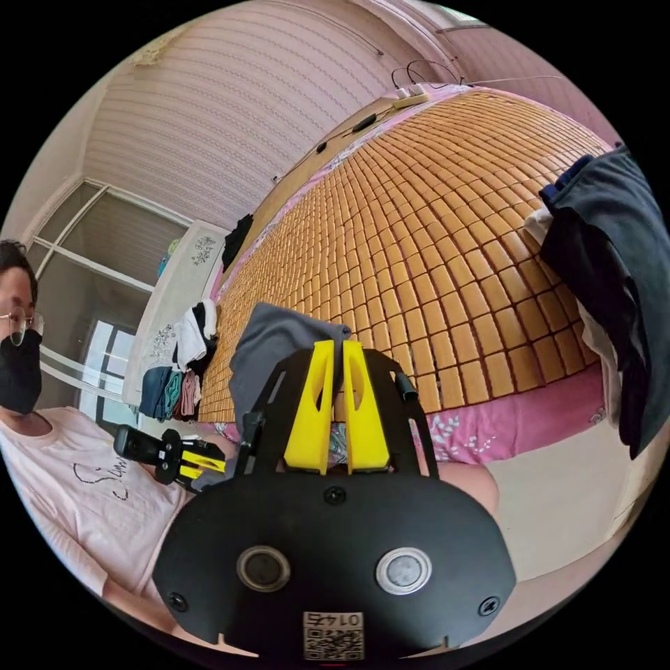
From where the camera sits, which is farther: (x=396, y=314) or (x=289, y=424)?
(x=396, y=314)

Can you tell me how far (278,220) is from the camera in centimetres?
79.5

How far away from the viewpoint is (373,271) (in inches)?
11.20

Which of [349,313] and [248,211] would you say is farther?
[248,211]

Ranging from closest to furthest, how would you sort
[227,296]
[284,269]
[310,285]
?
[310,285], [284,269], [227,296]

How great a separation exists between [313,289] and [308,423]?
13.56 inches

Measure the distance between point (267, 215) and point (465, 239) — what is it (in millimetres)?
1255

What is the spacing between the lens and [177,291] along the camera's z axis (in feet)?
4.32

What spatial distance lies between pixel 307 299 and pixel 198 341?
0.71 meters

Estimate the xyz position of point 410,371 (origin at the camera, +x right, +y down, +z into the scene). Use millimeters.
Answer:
(83, 34, 206)

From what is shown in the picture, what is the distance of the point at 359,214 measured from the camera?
1.191ft

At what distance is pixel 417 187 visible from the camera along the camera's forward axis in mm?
267

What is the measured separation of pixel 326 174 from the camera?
0.61 m

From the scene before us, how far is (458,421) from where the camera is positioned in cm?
15.8

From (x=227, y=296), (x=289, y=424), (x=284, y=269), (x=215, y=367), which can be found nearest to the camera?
(x=289, y=424)

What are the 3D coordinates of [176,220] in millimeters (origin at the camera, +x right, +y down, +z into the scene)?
(-1736, -1311, 1467)

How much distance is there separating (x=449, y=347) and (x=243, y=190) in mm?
2139

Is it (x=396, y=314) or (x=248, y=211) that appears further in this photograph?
(x=248, y=211)

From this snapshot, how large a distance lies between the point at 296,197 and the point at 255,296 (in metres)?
0.52

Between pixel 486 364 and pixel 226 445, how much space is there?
2.429 feet

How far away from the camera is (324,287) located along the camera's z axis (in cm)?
36.2

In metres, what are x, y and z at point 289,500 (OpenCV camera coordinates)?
(-0.012, 0.043, 0.042)

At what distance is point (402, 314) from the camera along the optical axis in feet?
0.77
